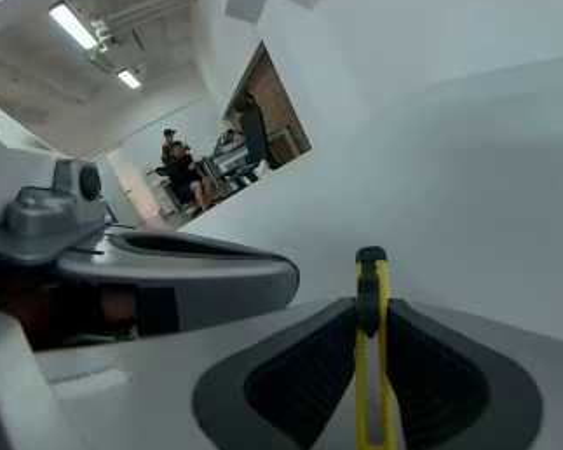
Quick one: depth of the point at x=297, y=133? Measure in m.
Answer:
2.54 metres
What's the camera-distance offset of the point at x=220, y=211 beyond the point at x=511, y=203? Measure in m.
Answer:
0.51 metres
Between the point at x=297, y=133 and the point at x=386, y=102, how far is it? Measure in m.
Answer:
1.55 metres
